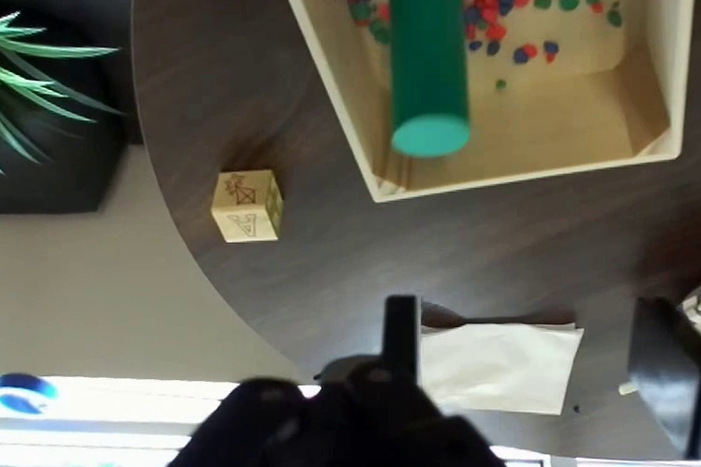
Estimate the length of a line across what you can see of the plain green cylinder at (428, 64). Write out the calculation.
True size ~ 2.9 cm
Edge pixels: (390, 65), (465, 64)
Size in pixels = sqrt((465 - 390)**2 + (65 - 64)**2) = 75 px
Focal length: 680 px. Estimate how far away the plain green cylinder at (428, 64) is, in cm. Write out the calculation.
Depth = focal length * true size / size in pixels = 680 * 2.9 / 75 = 26.3 cm
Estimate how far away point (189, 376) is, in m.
1.206
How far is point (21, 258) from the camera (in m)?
1.278
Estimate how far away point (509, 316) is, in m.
0.487
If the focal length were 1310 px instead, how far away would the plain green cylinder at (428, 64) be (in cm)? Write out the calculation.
Depth = focal length * true size / size in pixels = 1310 * 2.9 / 75 = 50.7 cm
